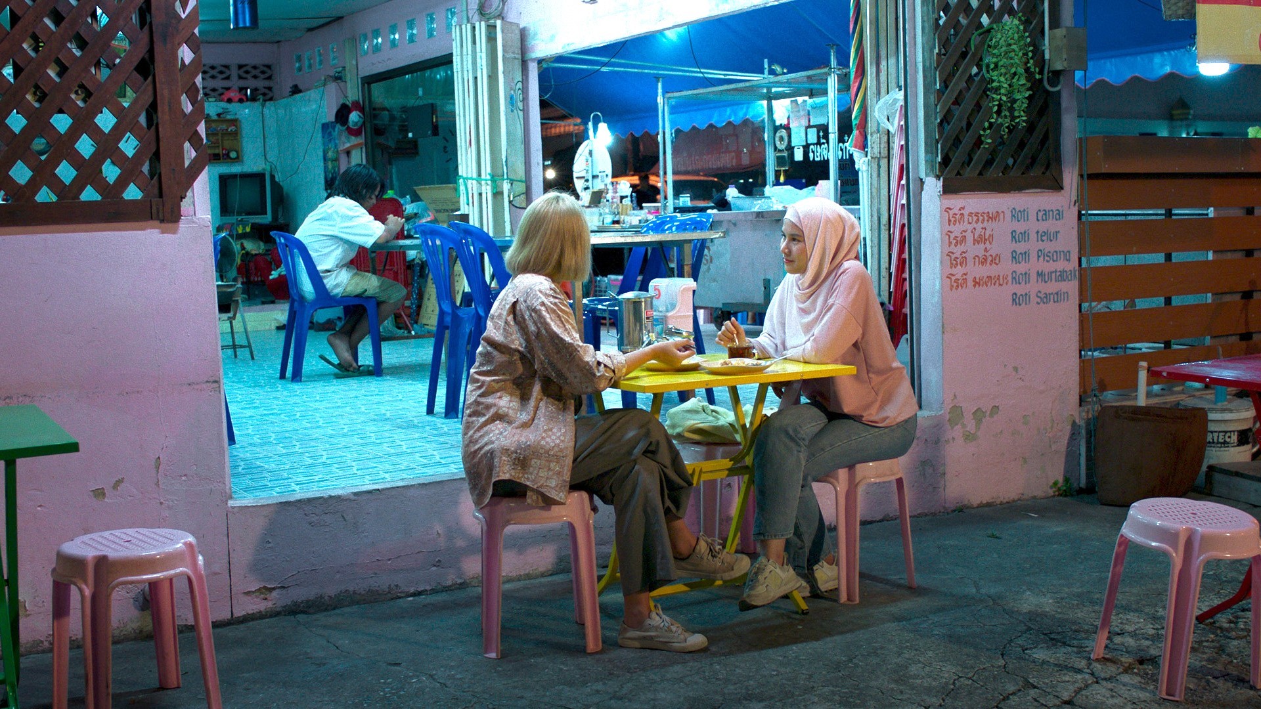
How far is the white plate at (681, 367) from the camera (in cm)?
322.7
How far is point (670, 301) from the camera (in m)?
3.76
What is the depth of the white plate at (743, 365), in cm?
318.8
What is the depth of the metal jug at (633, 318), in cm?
348.2
